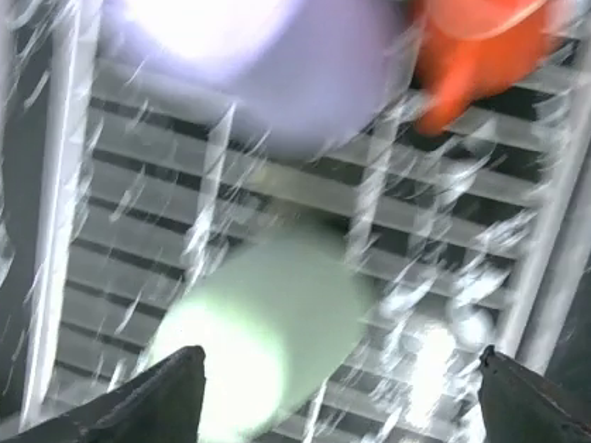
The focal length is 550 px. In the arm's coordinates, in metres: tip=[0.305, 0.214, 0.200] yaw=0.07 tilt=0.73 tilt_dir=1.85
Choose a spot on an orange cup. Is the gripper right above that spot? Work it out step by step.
Orange cup: at (483, 3)
Where the gripper would land: (401, 275)
Offset right in the image ≈ 0.040 m
Offset up in the image ≈ 0.115 m
Image right, in the arm's axes = (cos(yaw), sin(yaw)) = (cos(0.07), sin(0.07)) = (0.998, 0.070)
Image up, in the arm's axes = (-sin(yaw), cos(yaw)) = (-0.070, 0.998)
Move = offset right * image right + offset up * image up = 0.040 * (0.998, 0.070) + 0.115 * (-0.070, 0.998) = (0.032, 0.118) m
Goal = tip + move = (0.305, 0.214) + (0.032, 0.118) = (0.337, 0.332) m
Distance to move = sqrt(0.032^2 + 0.118^2) = 0.122 m
Lined up (within 0.02 m)? 0.122 >= 0.02, so no
